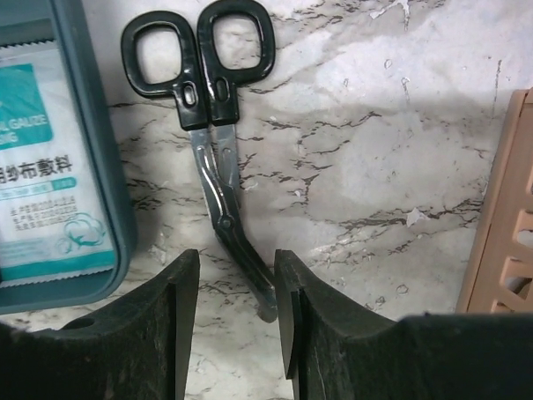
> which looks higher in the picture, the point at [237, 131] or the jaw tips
The point at [237, 131]
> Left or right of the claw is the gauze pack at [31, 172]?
Left
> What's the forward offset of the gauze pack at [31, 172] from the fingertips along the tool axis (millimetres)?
Approx. 30 millimetres
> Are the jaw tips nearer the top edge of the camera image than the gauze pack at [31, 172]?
No
